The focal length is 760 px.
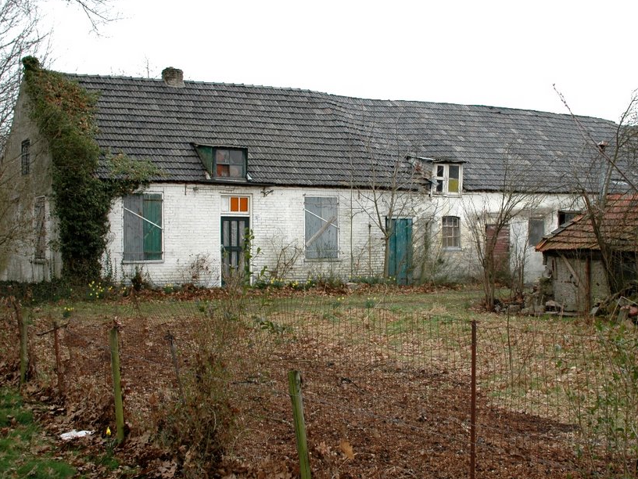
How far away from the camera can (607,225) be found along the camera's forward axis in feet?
55.0

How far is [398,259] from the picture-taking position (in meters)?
25.0

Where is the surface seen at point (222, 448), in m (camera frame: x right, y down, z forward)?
(-0.81, 1.76, 6.49)

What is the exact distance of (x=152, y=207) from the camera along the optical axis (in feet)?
73.1

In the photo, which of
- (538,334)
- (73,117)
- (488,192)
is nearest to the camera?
(538,334)

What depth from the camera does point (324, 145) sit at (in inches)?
1011

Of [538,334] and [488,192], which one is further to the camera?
[488,192]

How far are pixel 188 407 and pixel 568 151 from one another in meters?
26.7

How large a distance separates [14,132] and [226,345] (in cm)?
1488

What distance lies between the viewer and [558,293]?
18.4 metres

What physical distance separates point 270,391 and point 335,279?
16807mm

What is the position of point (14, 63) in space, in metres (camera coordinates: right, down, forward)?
(-6.82, -3.94, 17.37)

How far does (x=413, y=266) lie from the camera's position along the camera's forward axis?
24731mm

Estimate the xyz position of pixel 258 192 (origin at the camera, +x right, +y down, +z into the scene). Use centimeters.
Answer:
(-186, -143, 2357)

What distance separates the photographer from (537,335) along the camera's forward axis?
1324 cm

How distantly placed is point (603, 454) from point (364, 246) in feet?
59.8

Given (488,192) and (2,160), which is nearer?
(2,160)

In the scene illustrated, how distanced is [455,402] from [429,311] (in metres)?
8.58

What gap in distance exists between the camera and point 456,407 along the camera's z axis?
329 inches

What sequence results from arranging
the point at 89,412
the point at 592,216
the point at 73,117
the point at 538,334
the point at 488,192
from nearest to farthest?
the point at 89,412 → the point at 538,334 → the point at 592,216 → the point at 73,117 → the point at 488,192

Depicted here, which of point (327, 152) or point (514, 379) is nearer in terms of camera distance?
point (514, 379)

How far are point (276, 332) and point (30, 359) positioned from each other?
17.5 feet

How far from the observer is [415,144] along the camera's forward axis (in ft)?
90.0
